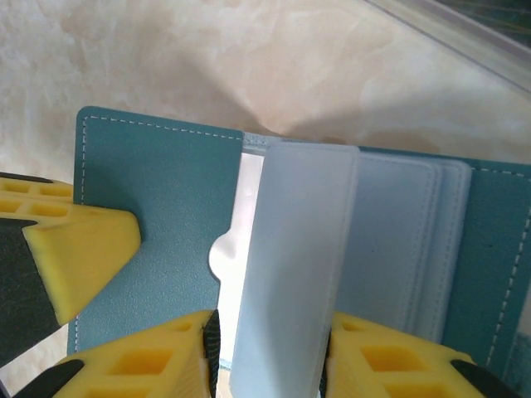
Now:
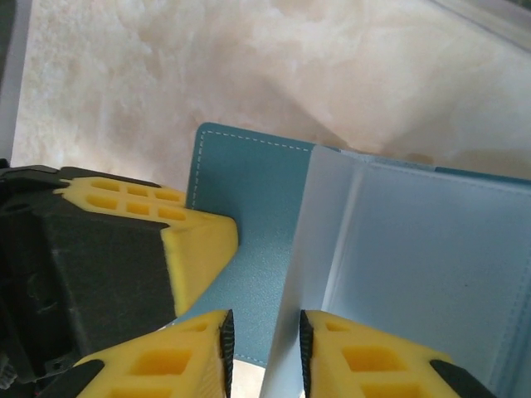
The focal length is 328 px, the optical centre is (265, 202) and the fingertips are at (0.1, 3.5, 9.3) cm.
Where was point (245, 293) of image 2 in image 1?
[156, 292]
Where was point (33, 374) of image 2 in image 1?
out of view
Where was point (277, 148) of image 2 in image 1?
[182, 134]
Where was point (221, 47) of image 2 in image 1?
[143, 36]
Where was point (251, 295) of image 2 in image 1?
[164, 293]
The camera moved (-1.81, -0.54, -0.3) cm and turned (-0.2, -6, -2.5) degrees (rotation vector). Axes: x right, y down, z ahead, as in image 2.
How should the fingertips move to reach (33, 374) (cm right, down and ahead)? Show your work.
Same point in image 1: out of view, so can't triangulate
Estimated depth ≈ 10.7 cm
Right of the camera ≈ -7.7 cm
Down from the camera ≈ 5.7 cm
Offset = (right, down, depth) − fingertips = (-7.7, 5.7, 10.7) − (0.1, 3.5, 9.3) = (-7.8, 2.2, 1.4) cm
Between the fingers? no
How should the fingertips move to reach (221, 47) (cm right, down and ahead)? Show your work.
Same point in image 1: (143, 36)
Lens distortion: small
Corrected for the turn = (143, 36) rotated by (0.2, 6, 2.5) degrees = (188, 35)
Shift in x = 188 − 221 = -33 px
Pixels from centre = 188 − 265 = -77 px
Depth = (focal length × move right − pixels from centre × move ahead) / shift = (328 × (-1.81) − (-77) × (-0.3)) / (-33) = (-593.68 − 23.1) / (-33) = -616.78 / (-33) = 18.7 cm
Right of the camera = (x − centre x) × depth / focal length = (221 − 265) × 18.7 / 328 = -2.5 cm
Down from the camera = (y − centre y) × depth / focal length = (47 − 202) × 18.7 / 328 = -8.8 cm
Offset = (right, down, depth) − fingertips = (-2.5, -8.8, 18.7) − (0.1, 3.5, 9.3) = (-2.6, -12.3, 9.4) cm
Between the fingers? no
